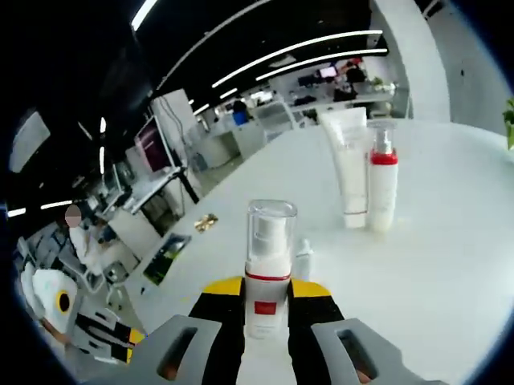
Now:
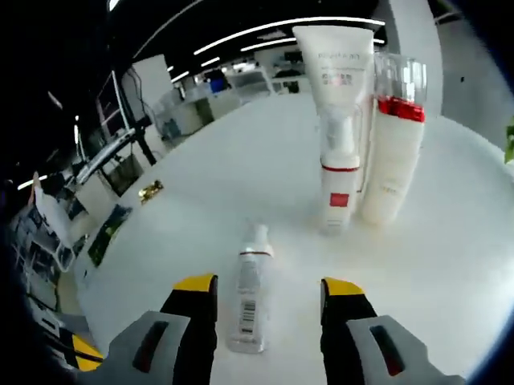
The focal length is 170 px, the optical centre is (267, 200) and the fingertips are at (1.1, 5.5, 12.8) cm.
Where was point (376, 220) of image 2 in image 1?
[377, 230]
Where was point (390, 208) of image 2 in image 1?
[385, 221]
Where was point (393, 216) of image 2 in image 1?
[388, 225]
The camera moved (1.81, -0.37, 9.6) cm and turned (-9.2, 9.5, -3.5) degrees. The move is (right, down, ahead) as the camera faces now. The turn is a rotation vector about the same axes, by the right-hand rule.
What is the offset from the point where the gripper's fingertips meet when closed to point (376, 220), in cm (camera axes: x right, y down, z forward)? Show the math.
Same point in image 1: (377, 230)
Lens distortion: too large to triangulate
Estimated depth ≈ 15.0 cm
Right of the camera ≈ 11.3 cm
Down from the camera ≈ 2.1 cm
From the fingertips = (right, down, depth) − fingertips = (11.3, 2.1, 15.0) − (1.1, 5.5, 12.8) = (10.2, -3.4, 2.2) cm
If I closed now, would that point be between the fingertips? no
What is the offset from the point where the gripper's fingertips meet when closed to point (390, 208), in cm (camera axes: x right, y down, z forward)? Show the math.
Same point in image 1: (385, 221)
Lens distortion: too large to triangulate
Estimated depth ≈ 13.4 cm
Right of the camera ≈ 12.0 cm
Down from the camera ≈ 0.8 cm
From the fingertips = (right, down, depth) − fingertips = (12.0, 0.8, 13.4) − (1.1, 5.5, 12.8) = (10.9, -4.7, 0.6) cm
If I closed now, would that point be between the fingertips? no
